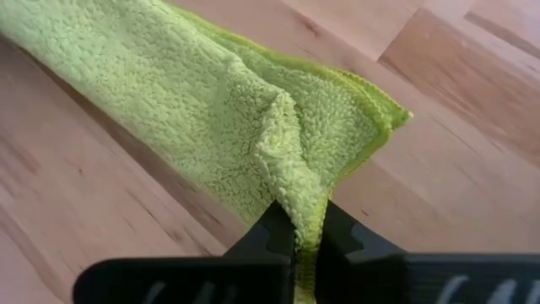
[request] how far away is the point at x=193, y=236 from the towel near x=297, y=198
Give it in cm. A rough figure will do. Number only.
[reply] 9
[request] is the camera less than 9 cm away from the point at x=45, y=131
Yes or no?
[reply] no
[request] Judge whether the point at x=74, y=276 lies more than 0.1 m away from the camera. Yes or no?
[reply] yes
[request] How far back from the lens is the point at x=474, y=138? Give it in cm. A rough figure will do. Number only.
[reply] 14
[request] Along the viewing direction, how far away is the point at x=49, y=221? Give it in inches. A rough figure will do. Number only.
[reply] 7
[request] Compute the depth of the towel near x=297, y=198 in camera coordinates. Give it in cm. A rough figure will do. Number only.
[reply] 9
